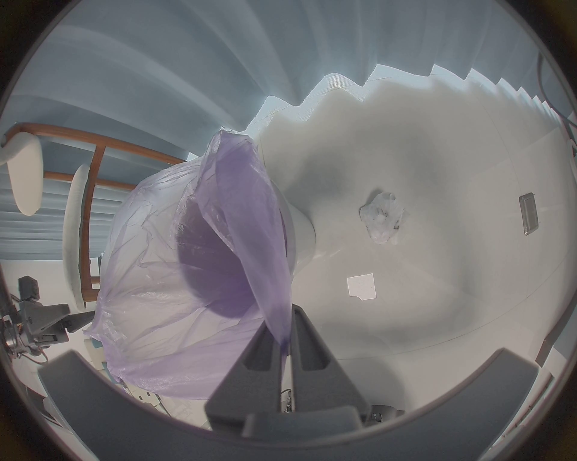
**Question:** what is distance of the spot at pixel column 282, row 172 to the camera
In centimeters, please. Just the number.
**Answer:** 44

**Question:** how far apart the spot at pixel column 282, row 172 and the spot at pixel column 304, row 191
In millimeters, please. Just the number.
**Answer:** 92

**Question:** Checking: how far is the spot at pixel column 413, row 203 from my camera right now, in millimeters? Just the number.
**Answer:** 309

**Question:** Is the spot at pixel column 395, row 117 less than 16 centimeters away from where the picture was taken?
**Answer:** no

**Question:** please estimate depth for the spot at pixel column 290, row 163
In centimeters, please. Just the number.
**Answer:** 43

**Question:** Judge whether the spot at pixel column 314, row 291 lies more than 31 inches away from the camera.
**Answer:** no

